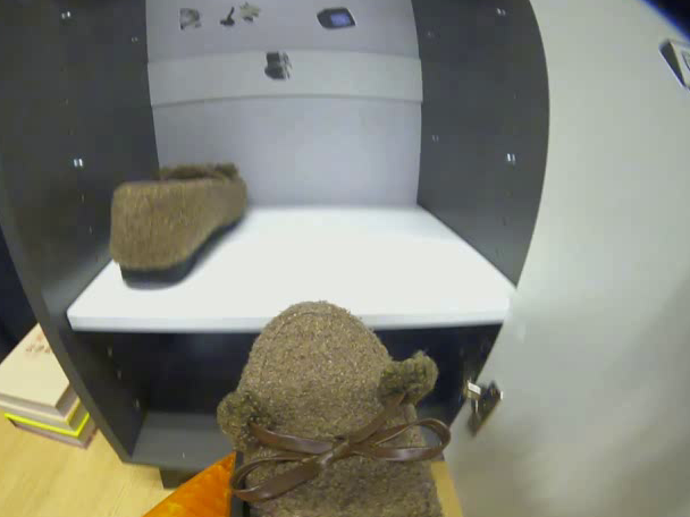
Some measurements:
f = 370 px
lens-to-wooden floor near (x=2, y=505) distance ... 8.5 inches
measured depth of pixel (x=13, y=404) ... 12.5 inches
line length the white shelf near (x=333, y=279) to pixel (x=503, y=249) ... 6.0 inches
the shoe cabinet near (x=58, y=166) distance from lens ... 7.9 inches
